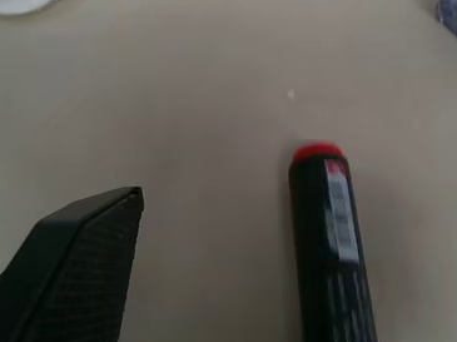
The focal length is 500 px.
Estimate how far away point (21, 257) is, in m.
0.07
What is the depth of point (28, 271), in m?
0.06
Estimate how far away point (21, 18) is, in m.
0.20
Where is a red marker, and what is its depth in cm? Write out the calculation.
Location: (333, 271)
Endpoints: (301, 306), (370, 300)
Span in pixels = √((370 − 301)² + (306 − 300)²) = 69 px
Actual span ≈ 1.9 cm
Depth = focal length × actual span ÷ span in pixels = 500 × 1.9 ÷ 69 = 13.8 cm
